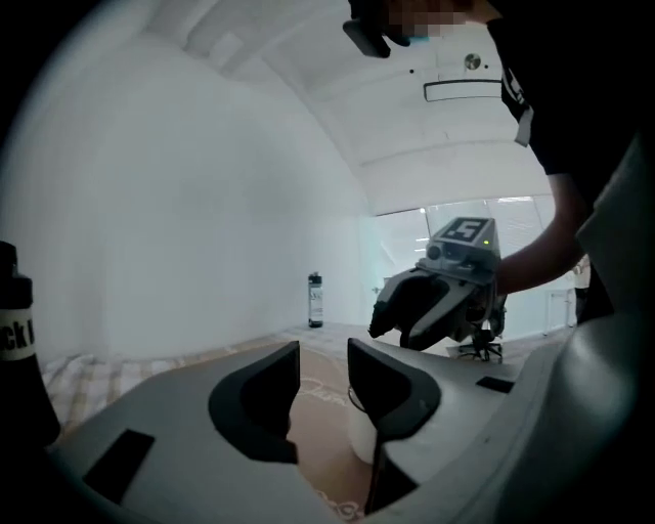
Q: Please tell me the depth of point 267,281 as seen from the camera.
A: 61.1 cm
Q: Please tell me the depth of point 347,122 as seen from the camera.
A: 161.3 cm
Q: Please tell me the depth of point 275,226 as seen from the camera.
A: 67.9 cm
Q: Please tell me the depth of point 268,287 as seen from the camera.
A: 61.3 cm
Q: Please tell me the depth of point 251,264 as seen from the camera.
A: 55.1 cm
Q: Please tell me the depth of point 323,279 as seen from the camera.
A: 97.5 cm
